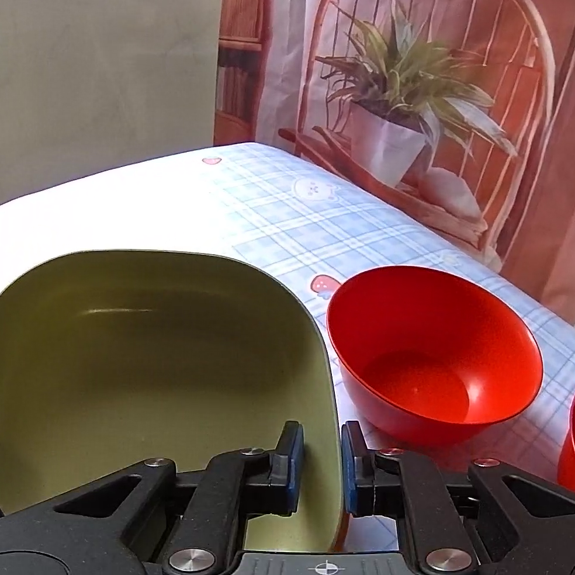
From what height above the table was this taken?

Approximately 7.7 in

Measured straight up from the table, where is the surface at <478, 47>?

Approximately 7.6 in

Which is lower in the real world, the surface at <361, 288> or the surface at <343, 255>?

The surface at <343, 255>

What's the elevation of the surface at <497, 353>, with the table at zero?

Approximately 1.2 in

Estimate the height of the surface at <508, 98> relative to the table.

Approximately 5.7 in

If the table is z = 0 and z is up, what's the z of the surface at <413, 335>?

Approximately 0.6 in

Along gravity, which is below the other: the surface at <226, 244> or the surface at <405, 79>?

The surface at <226, 244>

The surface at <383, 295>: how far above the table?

Approximately 1.6 in

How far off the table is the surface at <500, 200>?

Approximately 1.0 in

